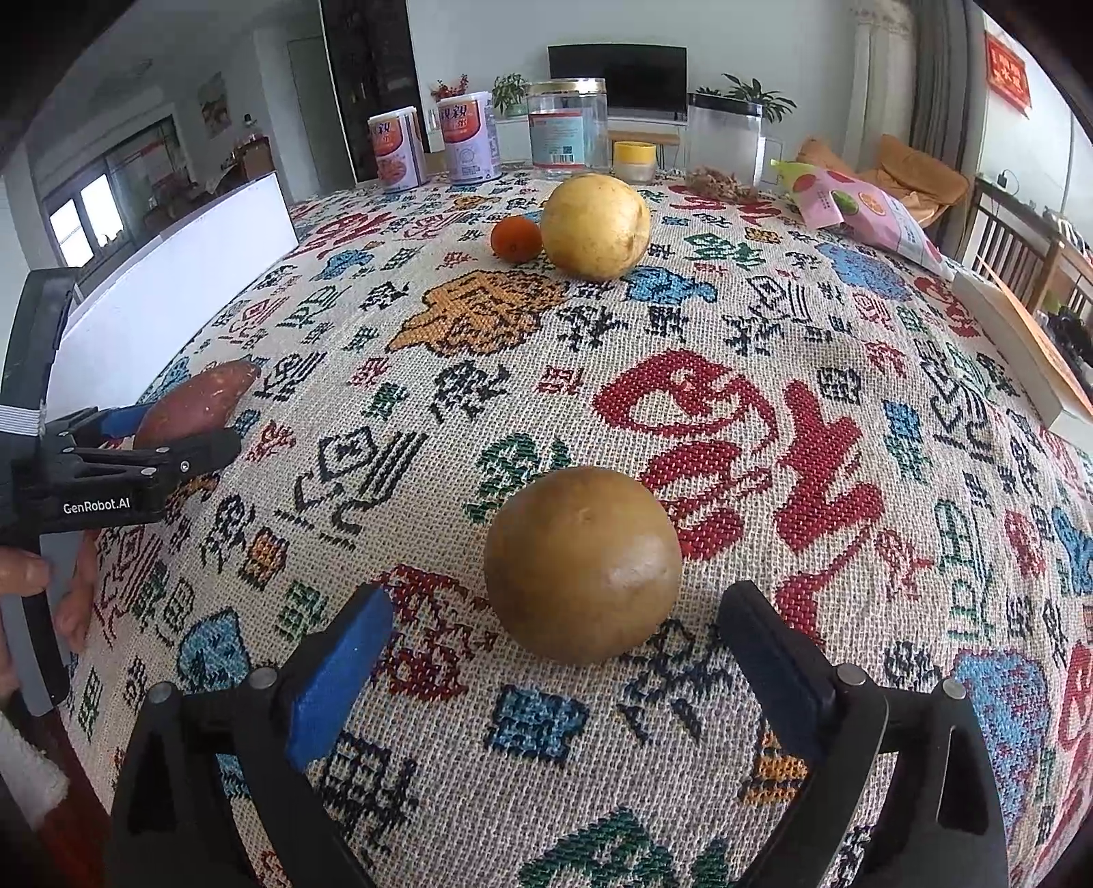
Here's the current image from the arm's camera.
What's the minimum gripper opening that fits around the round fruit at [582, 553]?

4.4 cm

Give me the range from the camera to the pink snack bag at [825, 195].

26.3 cm

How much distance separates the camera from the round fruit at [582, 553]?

8.3 cm

